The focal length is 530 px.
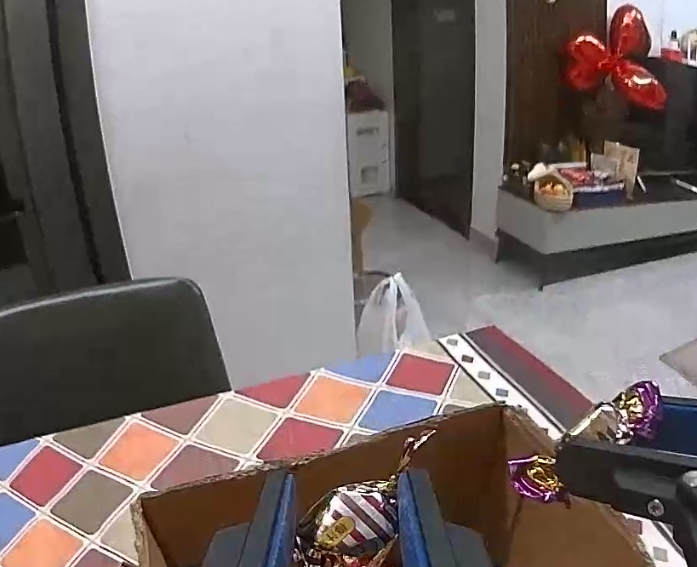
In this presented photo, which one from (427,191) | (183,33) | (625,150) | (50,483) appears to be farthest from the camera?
(427,191)

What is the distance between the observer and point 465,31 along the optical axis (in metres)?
2.52

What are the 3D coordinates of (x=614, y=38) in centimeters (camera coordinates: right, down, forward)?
(135.8, -131.1, 225.2)

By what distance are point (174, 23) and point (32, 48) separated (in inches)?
15.19

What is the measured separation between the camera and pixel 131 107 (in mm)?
1085

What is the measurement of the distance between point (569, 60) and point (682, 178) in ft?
3.85

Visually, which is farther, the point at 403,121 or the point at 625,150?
the point at 403,121

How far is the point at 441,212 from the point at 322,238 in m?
1.96

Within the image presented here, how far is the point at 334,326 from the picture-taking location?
1.55 metres

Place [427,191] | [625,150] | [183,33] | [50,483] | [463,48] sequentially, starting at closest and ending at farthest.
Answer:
[50,483], [183,33], [625,150], [463,48], [427,191]

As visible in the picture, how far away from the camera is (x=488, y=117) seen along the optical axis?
247.8 cm

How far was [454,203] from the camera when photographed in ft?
9.98

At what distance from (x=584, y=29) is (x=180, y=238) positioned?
220.6 cm

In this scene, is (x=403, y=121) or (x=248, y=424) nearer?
(x=248, y=424)

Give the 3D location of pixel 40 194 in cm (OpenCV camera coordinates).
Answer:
(-84.3, -27.0, 125.5)

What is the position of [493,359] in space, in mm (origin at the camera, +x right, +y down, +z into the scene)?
(176, 90, 613)

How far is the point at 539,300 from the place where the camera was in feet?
7.34

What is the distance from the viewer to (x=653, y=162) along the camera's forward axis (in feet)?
8.62

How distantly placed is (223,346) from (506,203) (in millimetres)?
1585

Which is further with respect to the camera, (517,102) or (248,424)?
(517,102)

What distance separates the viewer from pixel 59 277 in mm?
1378

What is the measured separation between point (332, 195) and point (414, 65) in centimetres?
216.0

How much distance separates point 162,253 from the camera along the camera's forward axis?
125.4cm
